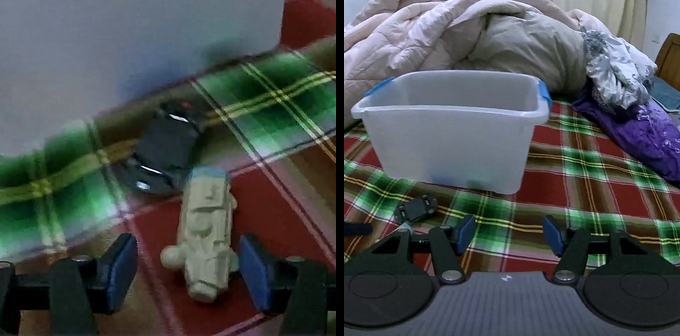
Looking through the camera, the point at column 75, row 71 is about 210 millimetres away.
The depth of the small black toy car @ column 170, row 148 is 196 millimetres.
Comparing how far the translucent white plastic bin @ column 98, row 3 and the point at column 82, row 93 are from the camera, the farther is the point at column 82, row 93.
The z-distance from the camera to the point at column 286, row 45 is 265 millimetres.
